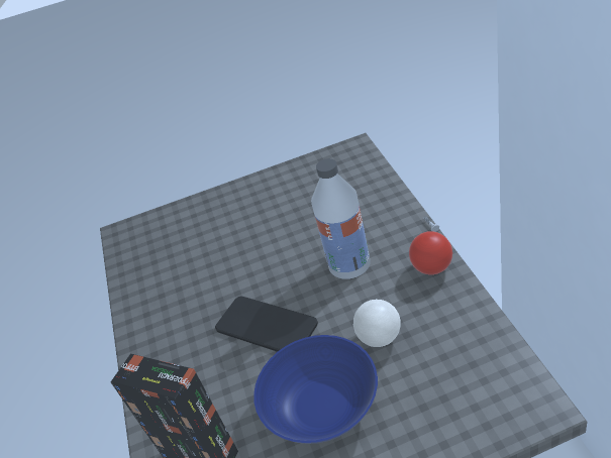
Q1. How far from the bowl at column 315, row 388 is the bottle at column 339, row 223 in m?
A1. 0.239

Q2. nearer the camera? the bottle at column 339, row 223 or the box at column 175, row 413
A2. box

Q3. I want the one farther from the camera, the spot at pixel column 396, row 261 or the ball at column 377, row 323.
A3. spot at pixel column 396, row 261

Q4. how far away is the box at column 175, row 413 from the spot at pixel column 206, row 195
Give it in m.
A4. 0.610

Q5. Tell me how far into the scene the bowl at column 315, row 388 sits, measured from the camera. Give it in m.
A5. 0.912

